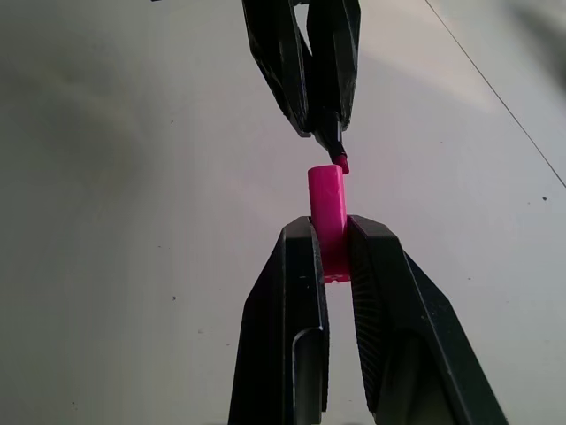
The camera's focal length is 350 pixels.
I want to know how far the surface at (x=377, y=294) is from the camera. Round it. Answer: 0.07 m
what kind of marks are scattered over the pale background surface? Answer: Small dark specks
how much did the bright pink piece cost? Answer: The photo doesn't show what the pink piece cost, so I can't tell.
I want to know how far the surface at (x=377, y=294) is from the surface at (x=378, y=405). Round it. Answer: 0.02 m
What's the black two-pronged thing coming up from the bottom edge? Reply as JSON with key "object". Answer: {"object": "robot gripper"}
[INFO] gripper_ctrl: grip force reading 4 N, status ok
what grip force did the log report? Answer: 4 N
